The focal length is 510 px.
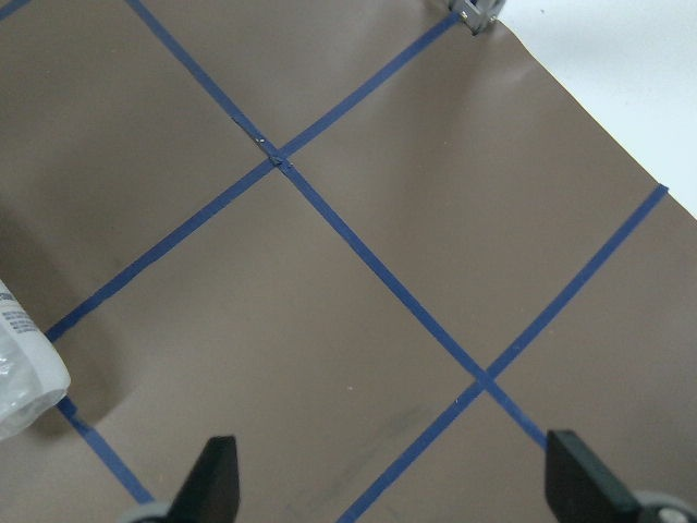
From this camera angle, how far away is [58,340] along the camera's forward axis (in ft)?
1.211

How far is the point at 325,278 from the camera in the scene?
1.301 feet

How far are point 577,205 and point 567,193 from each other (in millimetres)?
13

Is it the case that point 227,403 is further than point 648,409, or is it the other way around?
point 648,409

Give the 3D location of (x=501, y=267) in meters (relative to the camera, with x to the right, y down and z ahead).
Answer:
(0.123, 0.003, 0.412)

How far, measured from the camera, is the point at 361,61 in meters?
0.435

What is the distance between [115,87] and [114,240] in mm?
127

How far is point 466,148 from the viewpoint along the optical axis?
1.407ft

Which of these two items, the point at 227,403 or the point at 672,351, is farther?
the point at 672,351

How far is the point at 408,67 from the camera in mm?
438

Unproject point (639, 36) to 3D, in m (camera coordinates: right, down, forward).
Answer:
(0.270, -0.211, 0.468)

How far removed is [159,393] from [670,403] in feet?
1.305

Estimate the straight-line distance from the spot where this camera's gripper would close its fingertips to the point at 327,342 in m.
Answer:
0.229

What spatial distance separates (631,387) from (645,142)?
8.43 inches

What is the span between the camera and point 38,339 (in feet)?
1.068

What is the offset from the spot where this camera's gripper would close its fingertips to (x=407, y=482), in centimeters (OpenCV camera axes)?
(3.1, 10.4, 21.4)

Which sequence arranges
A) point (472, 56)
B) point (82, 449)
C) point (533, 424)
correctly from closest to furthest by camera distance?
point (82, 449), point (533, 424), point (472, 56)

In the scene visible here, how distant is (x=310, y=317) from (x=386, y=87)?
20.6cm

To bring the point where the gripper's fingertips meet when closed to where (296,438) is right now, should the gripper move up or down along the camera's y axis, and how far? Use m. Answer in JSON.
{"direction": "down", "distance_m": 0.071}

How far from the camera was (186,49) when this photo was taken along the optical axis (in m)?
0.422

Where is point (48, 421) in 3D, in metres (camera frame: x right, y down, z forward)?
(-0.214, 0.112, 0.358)

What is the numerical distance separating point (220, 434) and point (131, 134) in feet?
0.799

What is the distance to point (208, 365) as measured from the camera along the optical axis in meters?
0.376

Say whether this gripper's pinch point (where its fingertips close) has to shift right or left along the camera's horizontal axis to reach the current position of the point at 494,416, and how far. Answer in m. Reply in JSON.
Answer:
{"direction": "right", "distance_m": 0.099}

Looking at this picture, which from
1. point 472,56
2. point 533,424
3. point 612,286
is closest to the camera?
point 533,424

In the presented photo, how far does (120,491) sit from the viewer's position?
35.4 centimetres

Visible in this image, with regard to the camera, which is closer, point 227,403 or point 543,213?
point 227,403
